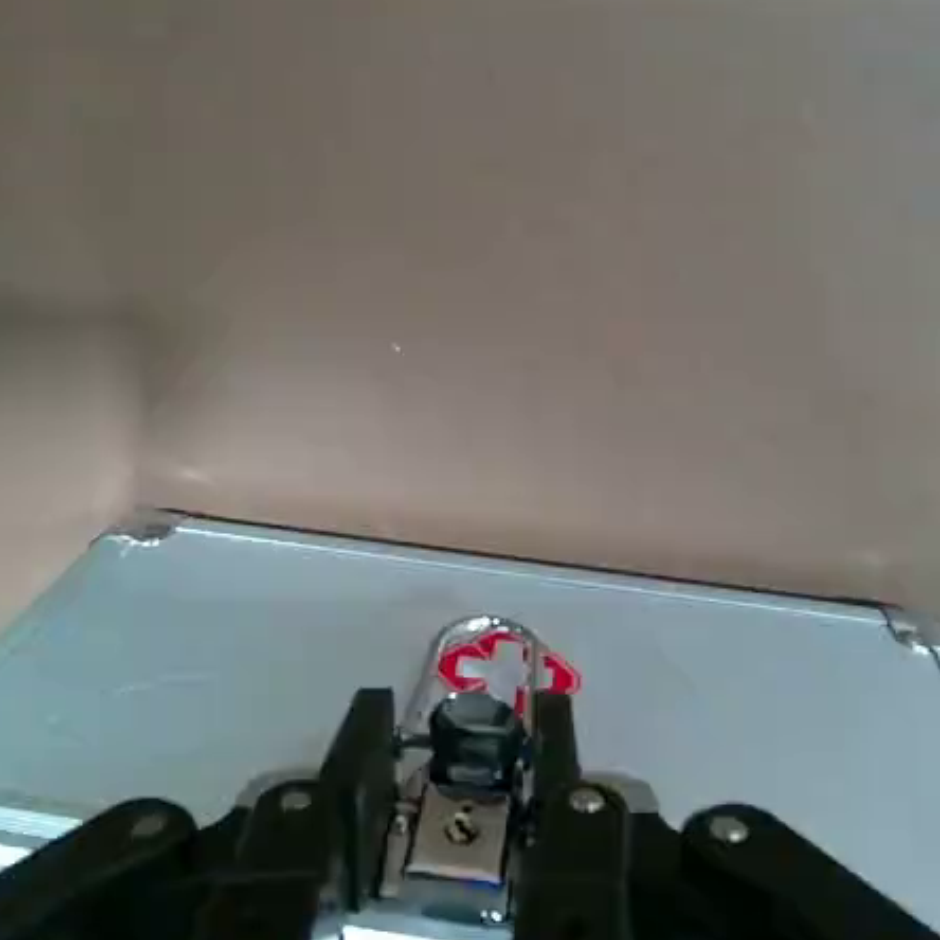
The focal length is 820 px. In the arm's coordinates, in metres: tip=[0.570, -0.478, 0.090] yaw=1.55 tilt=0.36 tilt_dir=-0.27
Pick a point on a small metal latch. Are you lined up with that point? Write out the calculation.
Small metal latch: pixel (460, 835)
Where the gripper would land: (466, 735)
Offset right in the image ~ 0.002 m
Offset up in the image ~ 0.001 m
Image right, in the arm's axes = (cos(yaw), sin(yaw)) = (cos(1.55), sin(1.55)) = (0.021, 1.000)
Image up, in the arm's axes = (-sin(yaw), cos(yaw)) = (-1.000, 0.021)
Move = offset right * image right + offset up * image up = 0.002 * (0.021, 1.000) + 0.001 * (-1.000, 0.021) = (-0.001, 0.002) m
Goal = tip + move = (0.570, -0.478) + (-0.001, 0.002) = (0.569, -0.476) m
Length of the move = sqrt((-0.001)**2 + 0.002**2) = 0.002 m
Lined up (within 0.02 m)? 0.002 < 0.02, so yes
